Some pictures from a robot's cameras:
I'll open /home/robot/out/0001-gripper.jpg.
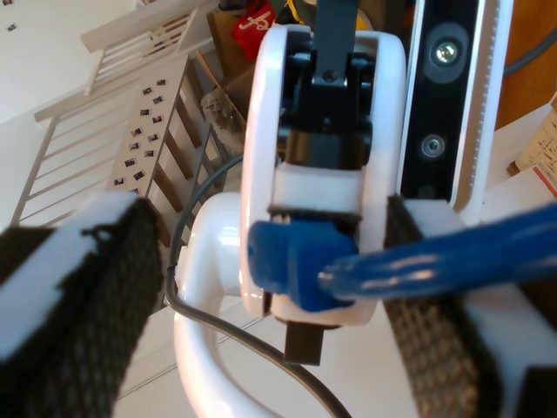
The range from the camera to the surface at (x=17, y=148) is 11.2 feet.
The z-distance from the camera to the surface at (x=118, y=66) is 11.3 feet.
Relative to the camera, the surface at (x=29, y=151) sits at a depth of 11.3 feet.
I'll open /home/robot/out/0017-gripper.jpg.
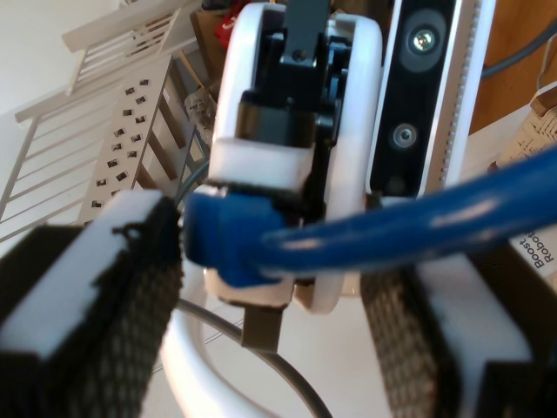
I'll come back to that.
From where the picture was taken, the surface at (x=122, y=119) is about 11.7 feet away.
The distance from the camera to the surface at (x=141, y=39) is 11.2 feet.
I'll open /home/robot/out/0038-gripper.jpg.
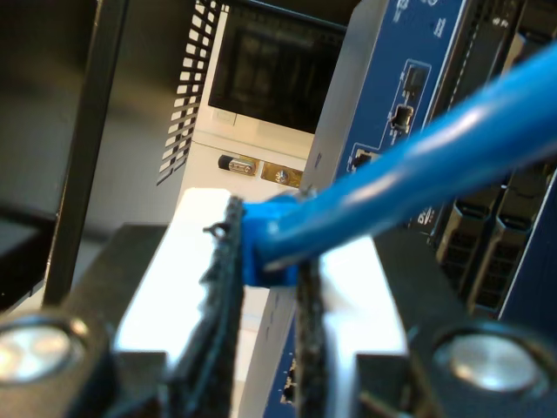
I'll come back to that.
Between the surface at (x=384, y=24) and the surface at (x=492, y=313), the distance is 0.7 feet.
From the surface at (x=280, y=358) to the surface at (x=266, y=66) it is 8.2 feet.
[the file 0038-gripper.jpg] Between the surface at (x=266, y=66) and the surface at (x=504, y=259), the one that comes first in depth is the surface at (x=504, y=259).
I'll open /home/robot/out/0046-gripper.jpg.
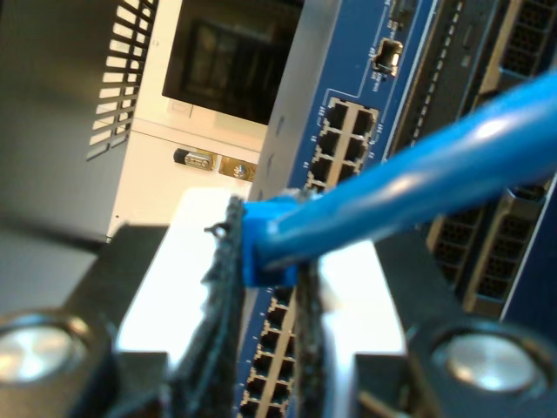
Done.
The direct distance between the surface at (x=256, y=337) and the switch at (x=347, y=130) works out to 0.4 feet.
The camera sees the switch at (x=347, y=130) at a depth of 0.9 feet.
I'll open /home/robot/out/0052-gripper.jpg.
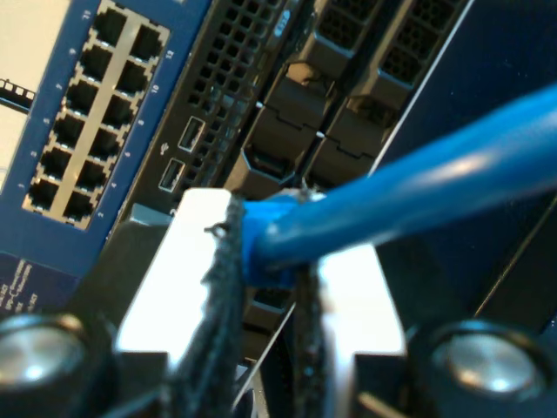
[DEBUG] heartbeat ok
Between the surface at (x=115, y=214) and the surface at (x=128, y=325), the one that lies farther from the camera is the surface at (x=115, y=214).
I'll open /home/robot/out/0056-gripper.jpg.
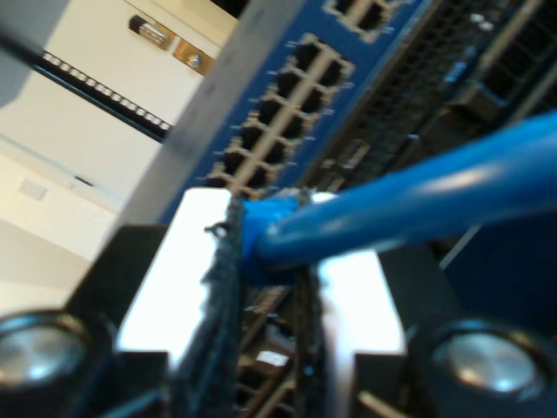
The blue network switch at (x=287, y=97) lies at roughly 0.8 feet from the camera.
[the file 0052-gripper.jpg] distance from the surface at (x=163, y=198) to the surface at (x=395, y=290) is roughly 0.5 feet
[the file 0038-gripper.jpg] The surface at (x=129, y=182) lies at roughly 1.5 feet from the camera.
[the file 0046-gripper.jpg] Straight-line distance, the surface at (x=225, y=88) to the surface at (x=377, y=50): 8.2 feet.
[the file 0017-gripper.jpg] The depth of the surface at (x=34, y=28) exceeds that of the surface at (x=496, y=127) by 4.2 feet.
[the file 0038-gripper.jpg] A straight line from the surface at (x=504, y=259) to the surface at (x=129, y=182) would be 1.0 feet long.
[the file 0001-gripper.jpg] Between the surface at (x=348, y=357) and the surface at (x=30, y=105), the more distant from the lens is the surface at (x=30, y=105).
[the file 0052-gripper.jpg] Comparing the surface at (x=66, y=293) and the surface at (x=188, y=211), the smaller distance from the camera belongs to the surface at (x=188, y=211).
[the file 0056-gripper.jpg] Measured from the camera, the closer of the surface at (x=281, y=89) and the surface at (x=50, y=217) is the surface at (x=281, y=89).
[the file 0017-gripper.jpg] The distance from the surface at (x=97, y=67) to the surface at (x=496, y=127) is 8.4 feet.
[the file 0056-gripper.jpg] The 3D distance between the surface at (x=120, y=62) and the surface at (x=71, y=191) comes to 2.8 feet.
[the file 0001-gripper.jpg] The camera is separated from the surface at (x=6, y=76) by 10.6 feet.
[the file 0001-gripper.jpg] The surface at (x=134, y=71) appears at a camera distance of 11.5 feet.
